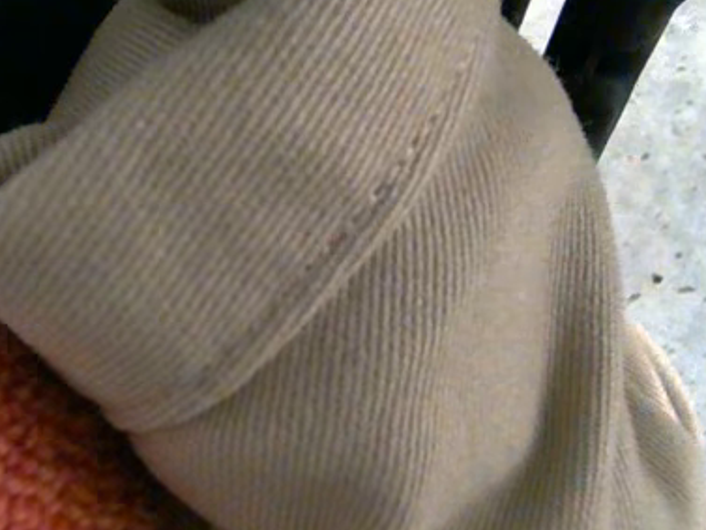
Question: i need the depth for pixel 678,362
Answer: About 20.2 inches.

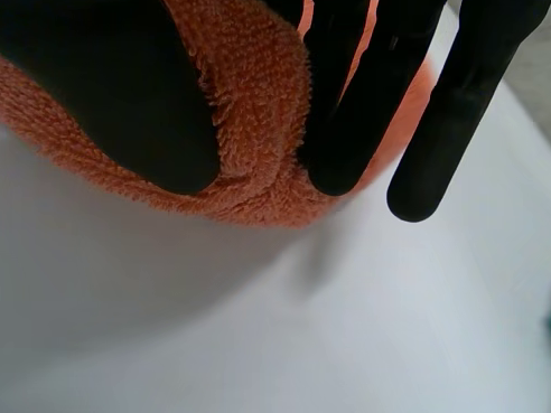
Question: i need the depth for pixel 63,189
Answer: About 4.7 inches.

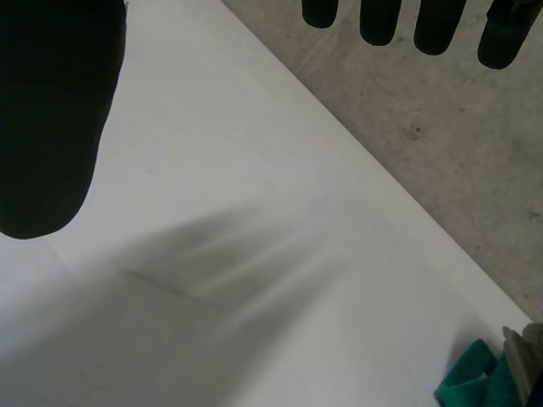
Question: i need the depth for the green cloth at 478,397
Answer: About 11.6 inches.

